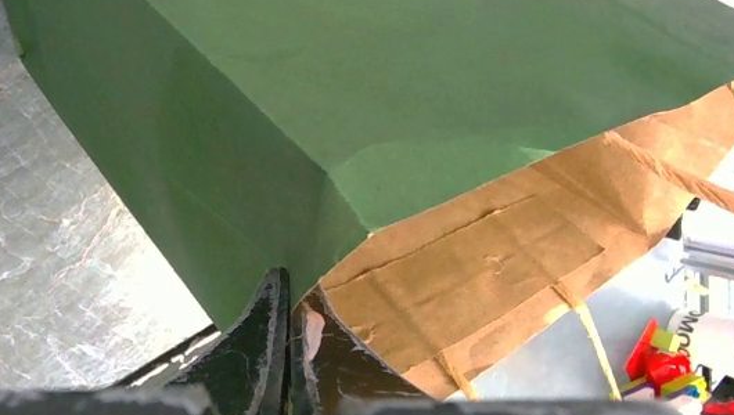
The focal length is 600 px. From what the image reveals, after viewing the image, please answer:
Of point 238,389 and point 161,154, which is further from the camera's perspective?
point 161,154

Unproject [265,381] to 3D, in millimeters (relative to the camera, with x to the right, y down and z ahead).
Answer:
(-14, 23, 78)

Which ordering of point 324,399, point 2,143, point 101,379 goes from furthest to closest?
point 101,379 > point 2,143 > point 324,399

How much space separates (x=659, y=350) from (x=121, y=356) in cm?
74.3

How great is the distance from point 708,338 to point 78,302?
2.678 feet

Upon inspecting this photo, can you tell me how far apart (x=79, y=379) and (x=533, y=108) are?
327 mm

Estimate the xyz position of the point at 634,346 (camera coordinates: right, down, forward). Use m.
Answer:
(0.355, 0.187, 0.846)

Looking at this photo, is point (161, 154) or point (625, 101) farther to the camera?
point (161, 154)

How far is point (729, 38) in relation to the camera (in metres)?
0.183

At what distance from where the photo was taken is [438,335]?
0.211 meters

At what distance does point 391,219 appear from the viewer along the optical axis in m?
0.105

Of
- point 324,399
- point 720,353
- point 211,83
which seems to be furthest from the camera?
point 720,353

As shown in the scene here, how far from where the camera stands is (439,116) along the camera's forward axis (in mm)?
125

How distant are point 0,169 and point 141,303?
0.119 metres

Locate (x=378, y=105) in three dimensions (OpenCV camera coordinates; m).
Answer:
(0.002, -0.021, 0.124)

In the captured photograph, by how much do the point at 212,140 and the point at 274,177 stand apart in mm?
25

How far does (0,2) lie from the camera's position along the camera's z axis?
0.945 ft

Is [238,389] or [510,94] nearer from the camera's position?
[238,389]

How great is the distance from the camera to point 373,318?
0.210 metres

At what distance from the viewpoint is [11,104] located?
0.300 m

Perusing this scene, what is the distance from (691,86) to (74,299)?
0.324m

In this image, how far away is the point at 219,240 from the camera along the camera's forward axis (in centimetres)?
15.8

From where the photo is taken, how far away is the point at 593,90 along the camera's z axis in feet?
0.472
